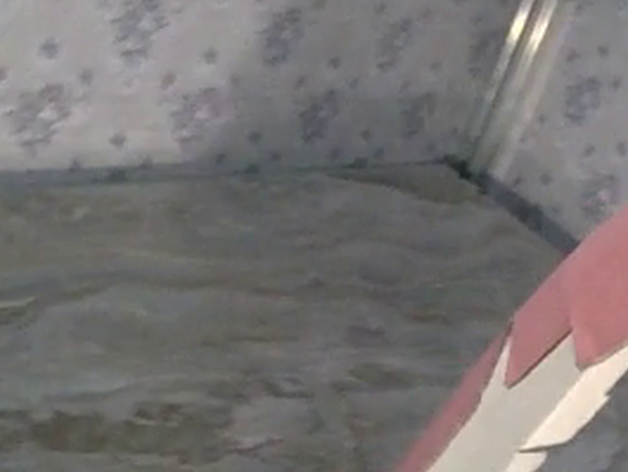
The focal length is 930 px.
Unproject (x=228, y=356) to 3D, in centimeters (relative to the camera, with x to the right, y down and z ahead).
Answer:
(-4.6, 6.7, 52.1)

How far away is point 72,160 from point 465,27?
1.189 ft

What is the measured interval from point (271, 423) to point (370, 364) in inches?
3.55

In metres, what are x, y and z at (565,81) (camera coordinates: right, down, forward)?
(0.231, -0.142, 0.841)

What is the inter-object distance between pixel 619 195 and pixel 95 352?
19.77 inches

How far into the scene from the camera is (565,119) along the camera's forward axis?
0.845m

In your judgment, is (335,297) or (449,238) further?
(449,238)

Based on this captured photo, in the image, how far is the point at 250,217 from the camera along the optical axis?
26.14 inches

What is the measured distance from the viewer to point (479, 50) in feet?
2.781

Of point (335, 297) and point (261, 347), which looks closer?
point (261, 347)

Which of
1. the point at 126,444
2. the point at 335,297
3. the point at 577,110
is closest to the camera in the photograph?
the point at 126,444

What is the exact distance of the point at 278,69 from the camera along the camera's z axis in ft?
2.374

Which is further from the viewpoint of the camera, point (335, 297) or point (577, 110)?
point (577, 110)

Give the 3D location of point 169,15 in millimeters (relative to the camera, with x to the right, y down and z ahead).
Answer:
(-94, -146, 644)

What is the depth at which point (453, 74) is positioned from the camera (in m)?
0.846

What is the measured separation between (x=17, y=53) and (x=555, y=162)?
0.482 metres

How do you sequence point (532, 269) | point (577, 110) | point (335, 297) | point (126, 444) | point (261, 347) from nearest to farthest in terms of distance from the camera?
1. point (126, 444)
2. point (261, 347)
3. point (335, 297)
4. point (532, 269)
5. point (577, 110)

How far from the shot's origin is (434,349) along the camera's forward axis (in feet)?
1.915

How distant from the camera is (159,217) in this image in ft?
2.064

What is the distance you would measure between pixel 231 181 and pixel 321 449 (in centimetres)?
27.9

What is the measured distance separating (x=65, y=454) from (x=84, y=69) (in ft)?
0.946

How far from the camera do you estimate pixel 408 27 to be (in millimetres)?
781

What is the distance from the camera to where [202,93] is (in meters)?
0.694
